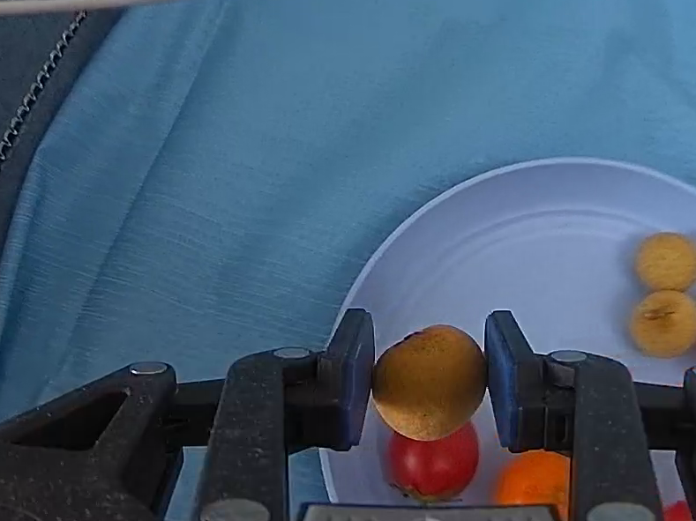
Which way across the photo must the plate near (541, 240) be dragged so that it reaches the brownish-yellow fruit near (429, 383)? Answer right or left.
left
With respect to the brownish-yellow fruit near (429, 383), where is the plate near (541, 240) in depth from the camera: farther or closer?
farther
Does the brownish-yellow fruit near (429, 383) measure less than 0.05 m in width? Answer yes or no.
yes
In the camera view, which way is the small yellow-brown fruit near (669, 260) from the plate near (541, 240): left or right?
right
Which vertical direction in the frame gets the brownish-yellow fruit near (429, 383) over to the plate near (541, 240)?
up
